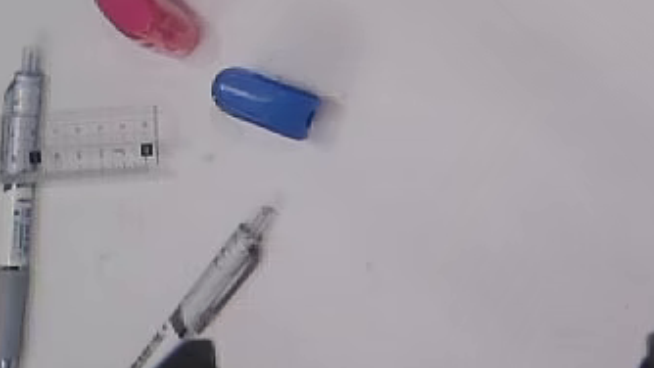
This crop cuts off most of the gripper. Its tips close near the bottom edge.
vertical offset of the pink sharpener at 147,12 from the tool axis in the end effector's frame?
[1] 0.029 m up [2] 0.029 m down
[2] 0.029 m down
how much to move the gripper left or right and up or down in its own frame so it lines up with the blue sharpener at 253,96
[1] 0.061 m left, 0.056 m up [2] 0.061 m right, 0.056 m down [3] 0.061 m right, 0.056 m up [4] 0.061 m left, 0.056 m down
[4] 0.061 m left, 0.056 m down
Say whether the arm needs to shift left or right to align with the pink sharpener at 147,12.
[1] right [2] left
[2] left
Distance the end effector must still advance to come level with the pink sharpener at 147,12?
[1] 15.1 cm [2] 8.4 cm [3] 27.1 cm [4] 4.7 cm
[3] 27.1 cm
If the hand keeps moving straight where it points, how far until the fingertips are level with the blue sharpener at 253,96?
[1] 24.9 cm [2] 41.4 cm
[1] 24.9 cm
